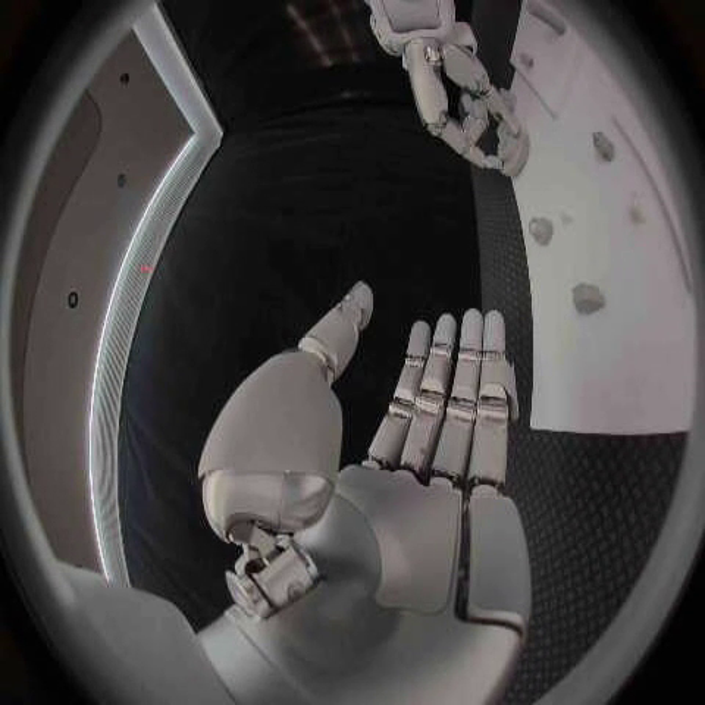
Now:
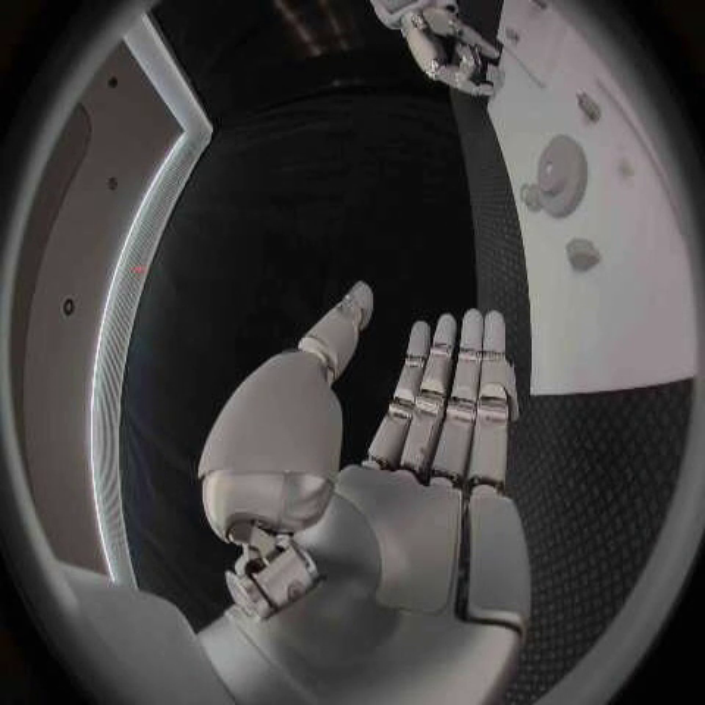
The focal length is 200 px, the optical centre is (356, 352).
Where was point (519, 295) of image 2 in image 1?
[522, 325]
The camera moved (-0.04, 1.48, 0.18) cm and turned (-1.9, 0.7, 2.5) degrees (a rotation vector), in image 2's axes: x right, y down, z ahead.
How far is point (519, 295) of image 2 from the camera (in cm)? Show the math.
Match in image 1: (522, 325)
Lens distortion: too large to triangulate
Estimated depth ≈ 20.3 cm
